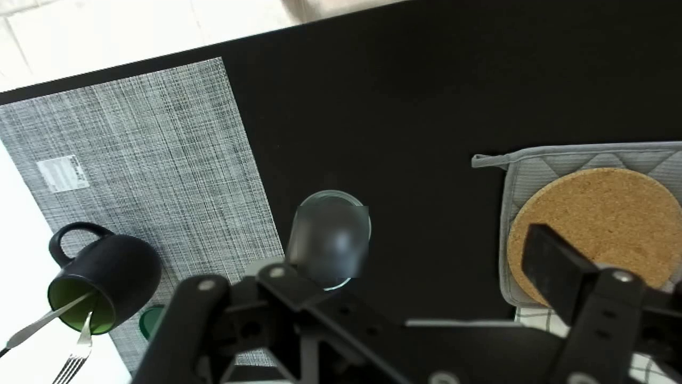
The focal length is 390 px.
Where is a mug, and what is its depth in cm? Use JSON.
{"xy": [114, 267], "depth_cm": 48.3}
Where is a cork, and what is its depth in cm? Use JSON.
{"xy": [609, 208], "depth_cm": 42.2}
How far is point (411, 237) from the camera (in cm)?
48.7
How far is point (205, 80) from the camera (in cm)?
44.0
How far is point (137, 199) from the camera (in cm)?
51.9
